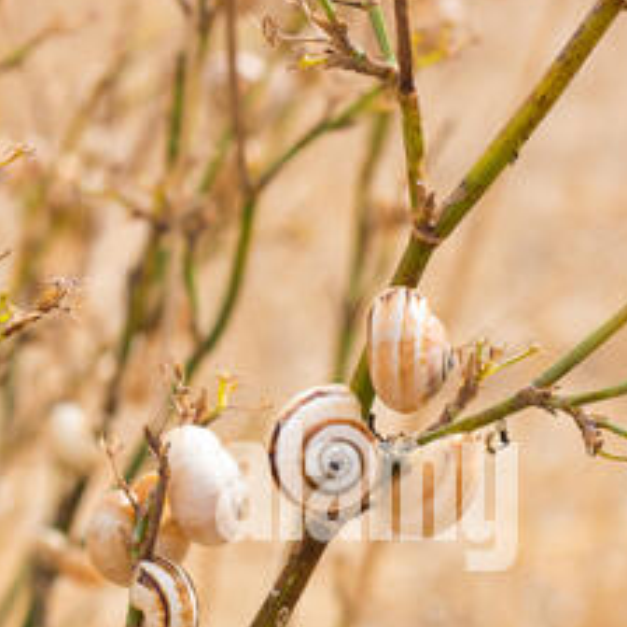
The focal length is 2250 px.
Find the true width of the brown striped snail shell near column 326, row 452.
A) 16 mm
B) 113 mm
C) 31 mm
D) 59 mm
A
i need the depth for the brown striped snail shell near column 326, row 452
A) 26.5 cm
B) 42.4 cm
A
